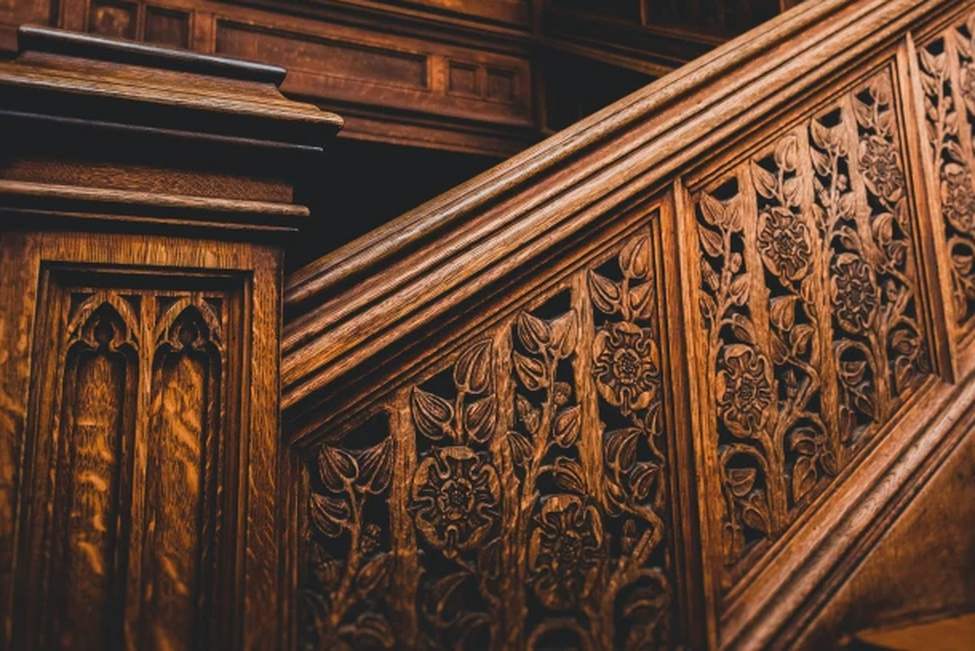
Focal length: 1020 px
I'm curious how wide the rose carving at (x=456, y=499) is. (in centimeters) ~10.0 centimeters
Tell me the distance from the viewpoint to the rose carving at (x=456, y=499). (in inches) ~36.2 inches
